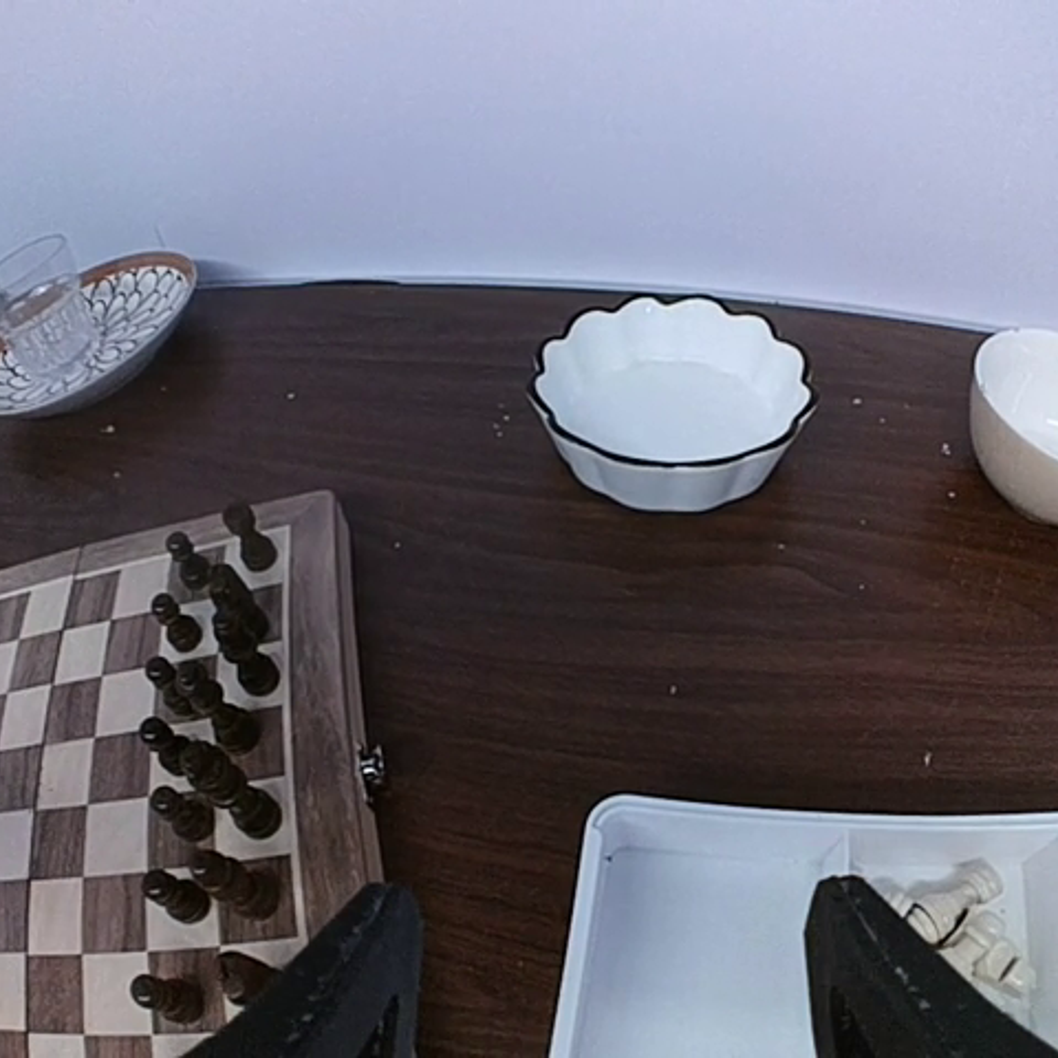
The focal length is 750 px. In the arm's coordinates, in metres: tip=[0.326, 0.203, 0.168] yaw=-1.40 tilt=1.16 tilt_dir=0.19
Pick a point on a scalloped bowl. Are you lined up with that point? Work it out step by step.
Scalloped bowl: at (671, 406)
Spot straight below the gripper: (639, 1020)
Offset right in the image ≈ 0.029 m
Offset up in the image ≈ 0.296 m
Image right, in the arm's axes = (cos(yaw), sin(yaw)) = (cos(-1.40), sin(-1.40)) = (0.170, -0.985)
Image up, in the arm's axes = (-sin(yaw), cos(yaw)) = (0.985, 0.170)
Move = offset right × image right + offset up × image up = 0.029 × (0.170, -0.985) + 0.296 × (0.985, 0.170) = (0.296, 0.022) m
New position = tip + move = (0.326, 0.203) + (0.296, 0.022) = (0.622, 0.225) m
Distance to move = √(0.296² + 0.022²) = 0.297 m
Lined up (within 0.02 m)? 0.297 ≥ 0.02, so no
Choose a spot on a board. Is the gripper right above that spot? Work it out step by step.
Board: at (25, 836)
Spot straight below the gripper: (639, 1020)
Offset right in the image ≈ -0.241 m
Offset up in the image ≈ 0.038 m
Image right, in the arm's axes = (cos(yaw), sin(yaw)) = (cos(-1.40), sin(-1.40)) = (0.170, -0.985)
Image up, in the arm's axes = (-sin(yaw), cos(yaw)) = (0.985, 0.170)
Move = offset right × image right + offset up × image up = -0.241 × (0.170, -0.985) + 0.038 × (0.985, 0.170) = (-0.004, 0.244) m
New position = tip + move = (0.326, 0.203) + (-0.004, 0.244) = (0.322, 0.447) m
Distance to move = √((-0.004)² + 0.244²) = 0.244 m
Lined up (within 0.02 m)? 0.244 ≥ 0.02, so no
